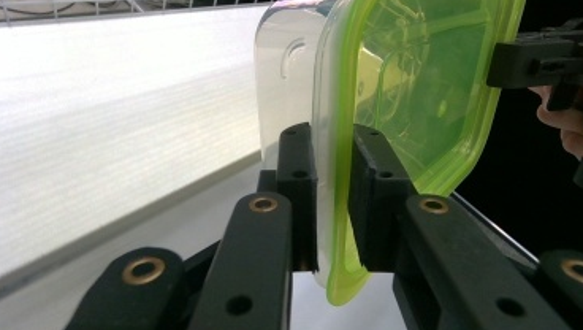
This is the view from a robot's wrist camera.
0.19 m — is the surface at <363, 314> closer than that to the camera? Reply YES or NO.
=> NO
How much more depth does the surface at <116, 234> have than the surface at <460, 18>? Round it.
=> 0.17 m
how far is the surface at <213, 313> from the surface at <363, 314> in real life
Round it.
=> 0.38 m
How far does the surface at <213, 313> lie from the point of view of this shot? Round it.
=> 0.05 m
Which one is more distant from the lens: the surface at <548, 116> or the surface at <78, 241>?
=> The surface at <78, 241>
